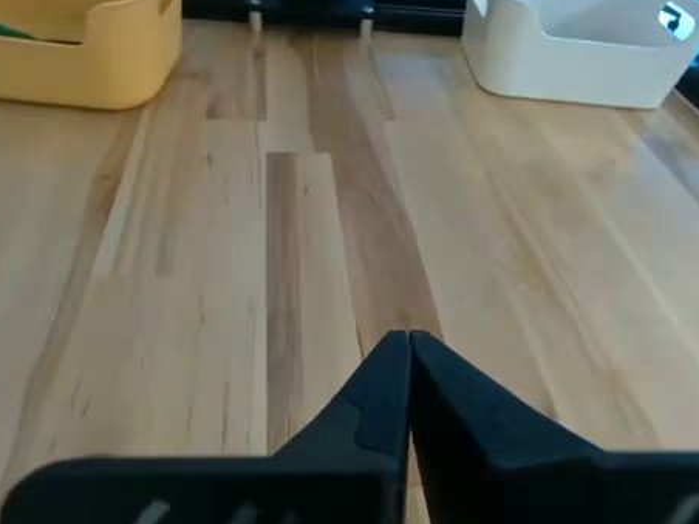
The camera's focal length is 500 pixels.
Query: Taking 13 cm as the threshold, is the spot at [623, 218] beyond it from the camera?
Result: Yes
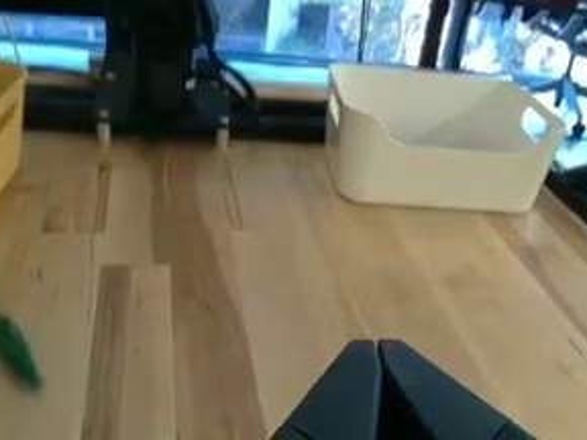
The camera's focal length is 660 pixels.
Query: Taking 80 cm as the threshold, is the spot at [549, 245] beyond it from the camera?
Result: No
